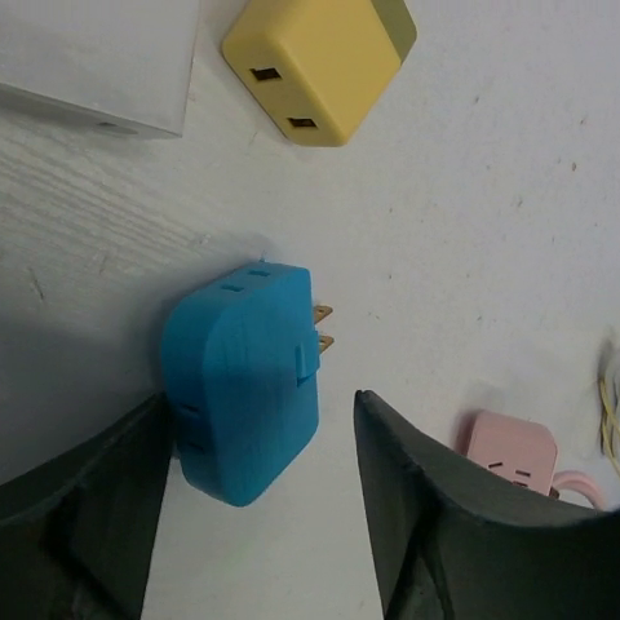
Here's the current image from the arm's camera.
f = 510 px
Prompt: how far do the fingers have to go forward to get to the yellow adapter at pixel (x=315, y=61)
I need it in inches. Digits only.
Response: 2.2

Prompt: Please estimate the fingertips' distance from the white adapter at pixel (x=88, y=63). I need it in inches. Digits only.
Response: 3.7

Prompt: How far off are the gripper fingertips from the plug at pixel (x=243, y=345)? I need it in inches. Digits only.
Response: 0.9

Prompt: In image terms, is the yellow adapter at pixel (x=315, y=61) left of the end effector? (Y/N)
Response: N

